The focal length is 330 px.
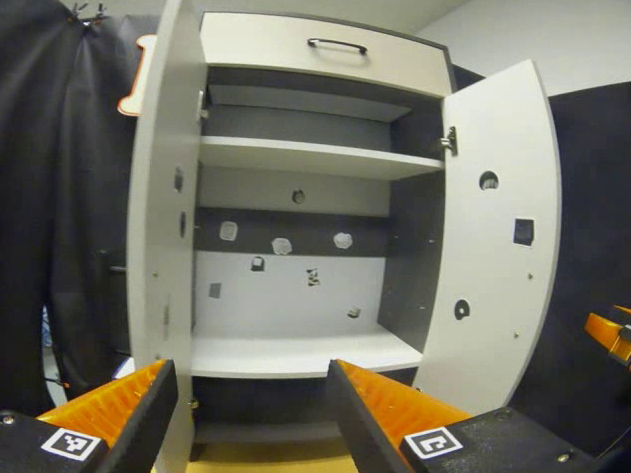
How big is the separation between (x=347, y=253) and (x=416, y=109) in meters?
0.452

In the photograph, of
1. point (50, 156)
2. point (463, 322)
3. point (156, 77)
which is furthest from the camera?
point (50, 156)

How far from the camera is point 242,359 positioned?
575 millimetres

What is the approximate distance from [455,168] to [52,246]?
1.009m

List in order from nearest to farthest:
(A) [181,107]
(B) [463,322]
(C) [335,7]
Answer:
(A) [181,107] → (B) [463,322] → (C) [335,7]

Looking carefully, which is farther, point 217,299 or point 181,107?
point 217,299

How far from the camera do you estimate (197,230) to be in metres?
0.734

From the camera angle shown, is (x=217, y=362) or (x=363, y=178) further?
(x=363, y=178)

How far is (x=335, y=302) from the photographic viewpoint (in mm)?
841

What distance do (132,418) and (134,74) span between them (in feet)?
3.279

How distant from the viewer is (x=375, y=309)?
2.878 feet

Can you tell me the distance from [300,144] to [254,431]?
0.669m

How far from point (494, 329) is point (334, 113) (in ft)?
2.238

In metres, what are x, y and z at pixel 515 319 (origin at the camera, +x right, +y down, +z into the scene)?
(0.302, 0.137, 0.391)

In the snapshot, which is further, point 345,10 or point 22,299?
point 345,10

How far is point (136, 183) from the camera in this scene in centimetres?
22.7

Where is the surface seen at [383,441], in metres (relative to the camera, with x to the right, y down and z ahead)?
(0.025, 0.072, 0.080)

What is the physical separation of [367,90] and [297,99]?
18.4cm

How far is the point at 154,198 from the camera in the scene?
254 millimetres

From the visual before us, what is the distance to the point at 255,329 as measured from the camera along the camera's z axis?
772 mm

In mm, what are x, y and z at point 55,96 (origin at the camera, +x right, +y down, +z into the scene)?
(-707, -456, 591)

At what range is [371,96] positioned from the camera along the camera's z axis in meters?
0.634

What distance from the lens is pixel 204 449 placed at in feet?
1.902
